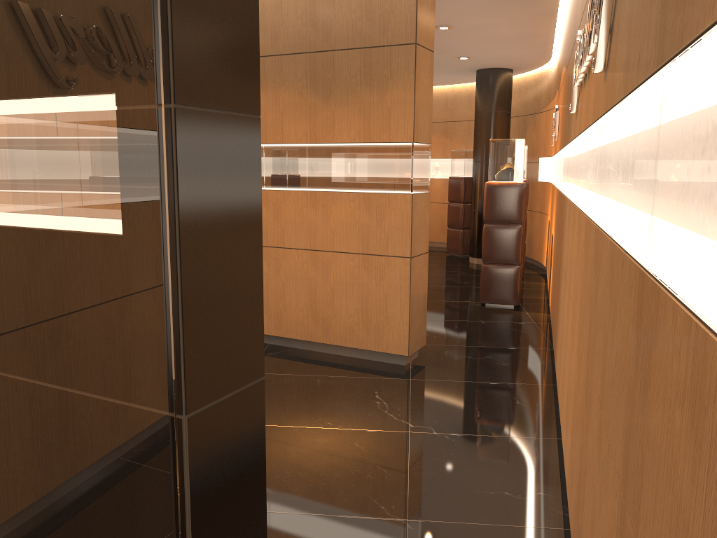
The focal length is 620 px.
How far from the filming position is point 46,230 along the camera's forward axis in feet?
4.22

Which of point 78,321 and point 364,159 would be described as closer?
point 78,321

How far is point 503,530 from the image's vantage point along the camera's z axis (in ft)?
9.43

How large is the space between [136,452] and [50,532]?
31 centimetres

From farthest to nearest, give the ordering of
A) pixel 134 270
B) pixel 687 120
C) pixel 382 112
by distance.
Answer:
pixel 382 112, pixel 134 270, pixel 687 120

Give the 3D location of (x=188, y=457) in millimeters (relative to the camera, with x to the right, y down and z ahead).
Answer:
(-499, 555, 1825)

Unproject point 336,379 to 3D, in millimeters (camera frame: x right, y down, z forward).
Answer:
(-174, 871, 4904)

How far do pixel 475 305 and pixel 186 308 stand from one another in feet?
20.2

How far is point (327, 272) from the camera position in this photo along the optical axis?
17.8 feet

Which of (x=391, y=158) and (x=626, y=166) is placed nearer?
(x=626, y=166)

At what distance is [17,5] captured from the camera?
119cm

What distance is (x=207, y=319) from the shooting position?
1.85 m

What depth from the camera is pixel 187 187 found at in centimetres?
173

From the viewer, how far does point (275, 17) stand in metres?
5.29

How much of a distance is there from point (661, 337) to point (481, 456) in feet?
8.94

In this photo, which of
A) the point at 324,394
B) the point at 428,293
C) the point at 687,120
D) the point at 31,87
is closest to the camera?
the point at 687,120

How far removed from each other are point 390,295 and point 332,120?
5.04 feet

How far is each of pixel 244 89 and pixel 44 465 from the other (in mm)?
1187

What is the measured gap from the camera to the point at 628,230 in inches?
61.1

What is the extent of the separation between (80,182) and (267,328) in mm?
4481

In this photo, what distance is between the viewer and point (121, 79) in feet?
4.88

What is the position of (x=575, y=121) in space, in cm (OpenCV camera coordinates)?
(141, -96, 404)

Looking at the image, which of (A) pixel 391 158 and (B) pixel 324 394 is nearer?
(B) pixel 324 394
